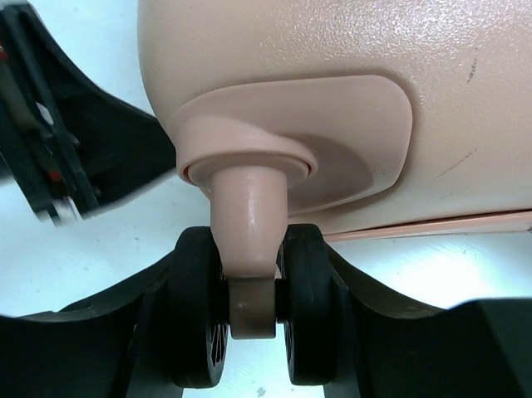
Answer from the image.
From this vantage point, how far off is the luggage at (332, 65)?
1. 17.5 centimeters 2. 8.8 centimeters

2.

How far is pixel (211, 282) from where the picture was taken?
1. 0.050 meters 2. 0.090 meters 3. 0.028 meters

2.

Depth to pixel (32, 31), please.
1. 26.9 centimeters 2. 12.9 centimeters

2.

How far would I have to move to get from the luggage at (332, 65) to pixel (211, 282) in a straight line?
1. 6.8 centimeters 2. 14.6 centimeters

1.

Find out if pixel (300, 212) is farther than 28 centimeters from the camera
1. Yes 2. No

2.

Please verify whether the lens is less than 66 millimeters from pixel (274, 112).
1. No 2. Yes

1.

